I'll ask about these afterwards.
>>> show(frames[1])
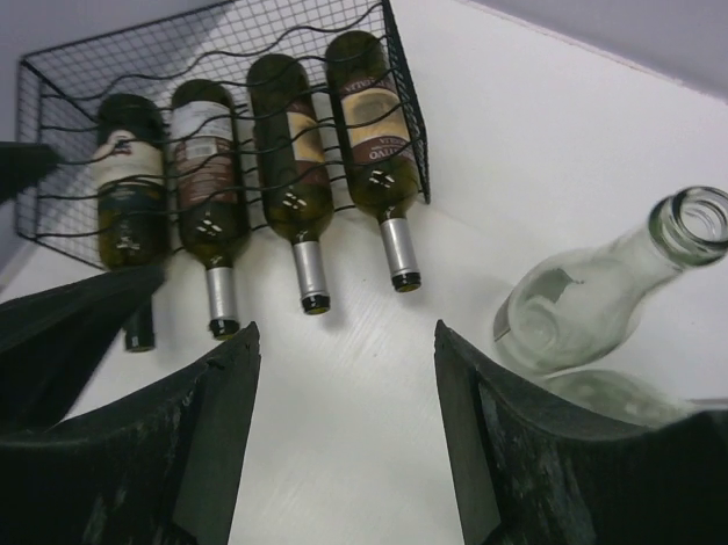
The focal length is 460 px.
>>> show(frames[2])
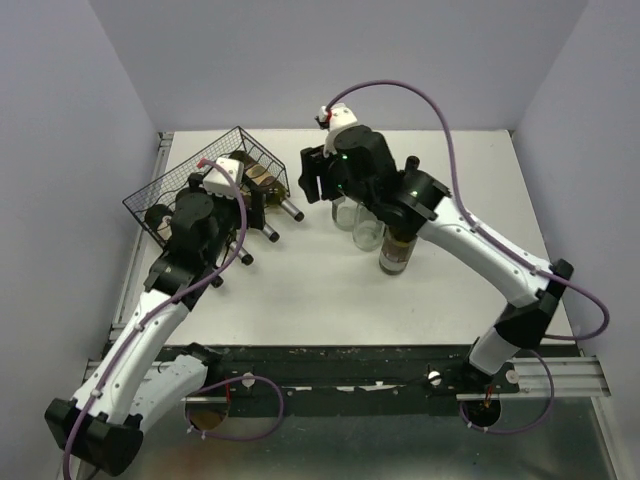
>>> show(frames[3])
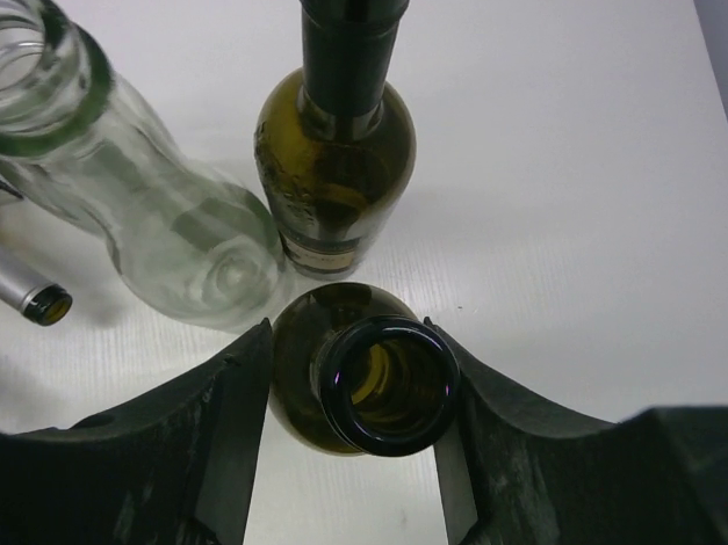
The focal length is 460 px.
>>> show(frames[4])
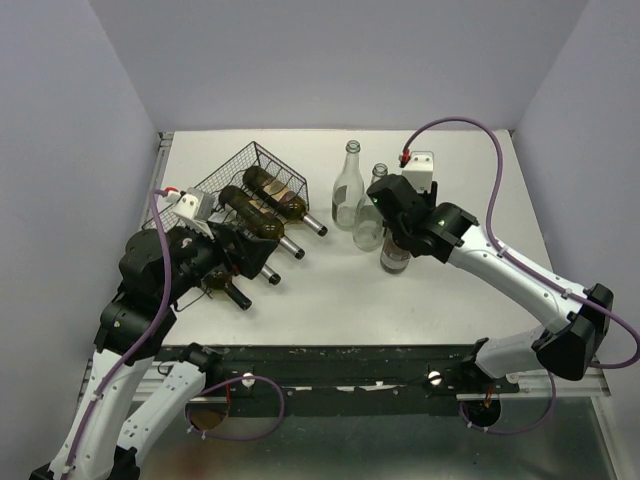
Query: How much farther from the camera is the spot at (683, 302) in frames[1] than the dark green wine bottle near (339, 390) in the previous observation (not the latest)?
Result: 348 mm
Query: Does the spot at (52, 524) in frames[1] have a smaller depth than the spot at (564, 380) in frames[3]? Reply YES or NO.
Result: YES
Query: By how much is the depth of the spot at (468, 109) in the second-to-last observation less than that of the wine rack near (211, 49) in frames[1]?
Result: 195 mm
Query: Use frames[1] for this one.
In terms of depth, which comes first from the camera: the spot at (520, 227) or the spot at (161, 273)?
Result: the spot at (161, 273)
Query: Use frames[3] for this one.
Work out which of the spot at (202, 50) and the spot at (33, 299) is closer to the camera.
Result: the spot at (33, 299)
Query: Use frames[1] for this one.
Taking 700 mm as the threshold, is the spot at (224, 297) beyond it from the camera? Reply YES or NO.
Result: NO
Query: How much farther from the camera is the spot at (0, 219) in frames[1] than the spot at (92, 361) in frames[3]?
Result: 212 mm
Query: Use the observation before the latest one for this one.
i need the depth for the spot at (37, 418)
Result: 340 mm
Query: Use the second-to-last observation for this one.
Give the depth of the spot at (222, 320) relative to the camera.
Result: 260 mm
